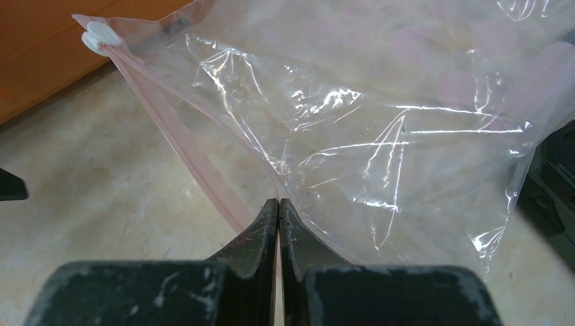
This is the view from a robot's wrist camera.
Question: Report the depth value at the spot at pixel <71, 136>. Measure in millimetres. Tell me briefly.
Answer: Along the camera's viewing axis, the spot at pixel <71, 136> is 246mm out.

Question: Report the depth value at the spot at pixel <484, 85>. Measure in millimetres. Tell me briefly.
Answer: Along the camera's viewing axis, the spot at pixel <484, 85> is 220mm out.

Question: Report the depth value at the spot at pixel <534, 108>. Measure in millimetres. Tell me briefly.
Answer: Along the camera's viewing axis, the spot at pixel <534, 108> is 209mm out.

Question: Report the depth value at the spot at pixel <394, 75>. Measure in millimetres. Tell me briefly.
Answer: Along the camera's viewing axis, the spot at pixel <394, 75> is 231mm out.

